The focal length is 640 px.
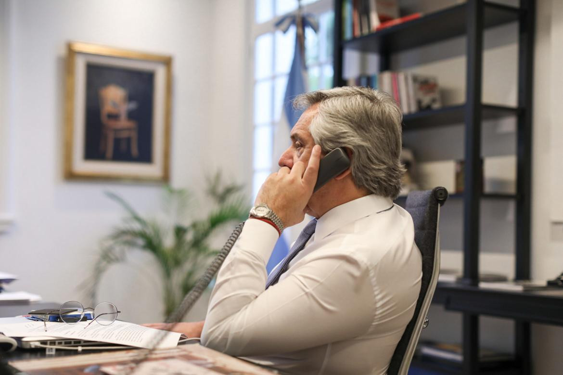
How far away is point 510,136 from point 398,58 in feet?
3.10

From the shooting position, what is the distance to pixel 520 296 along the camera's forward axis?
7.93 ft

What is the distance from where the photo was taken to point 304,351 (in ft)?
4.35

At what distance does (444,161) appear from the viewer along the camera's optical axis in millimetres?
3365

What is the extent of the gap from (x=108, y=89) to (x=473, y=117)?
3.06 m

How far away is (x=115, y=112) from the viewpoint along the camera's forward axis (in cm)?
493

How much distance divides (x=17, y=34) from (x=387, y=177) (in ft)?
12.8

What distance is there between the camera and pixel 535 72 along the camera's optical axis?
2.94 metres

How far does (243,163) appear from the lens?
502 cm

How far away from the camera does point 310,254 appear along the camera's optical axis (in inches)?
52.9

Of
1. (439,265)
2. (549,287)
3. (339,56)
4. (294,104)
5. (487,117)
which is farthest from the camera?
(339,56)

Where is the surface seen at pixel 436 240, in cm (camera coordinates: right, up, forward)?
(36, -12, 146)

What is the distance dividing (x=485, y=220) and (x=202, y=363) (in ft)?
7.83

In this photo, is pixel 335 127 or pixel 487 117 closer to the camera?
pixel 335 127

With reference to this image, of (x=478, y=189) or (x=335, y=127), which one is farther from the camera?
(x=478, y=189)

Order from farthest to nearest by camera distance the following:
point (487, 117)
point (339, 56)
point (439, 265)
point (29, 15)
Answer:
point (29, 15), point (339, 56), point (487, 117), point (439, 265)

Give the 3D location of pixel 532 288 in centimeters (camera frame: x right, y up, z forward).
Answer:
(98, -40, 249)

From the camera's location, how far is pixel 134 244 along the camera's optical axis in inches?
189

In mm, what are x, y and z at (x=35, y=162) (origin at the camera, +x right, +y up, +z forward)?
(-1784, 178, 4605)

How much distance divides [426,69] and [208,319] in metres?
2.58

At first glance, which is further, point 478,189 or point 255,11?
point 255,11

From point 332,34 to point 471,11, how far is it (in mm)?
1394

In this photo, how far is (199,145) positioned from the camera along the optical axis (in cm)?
536
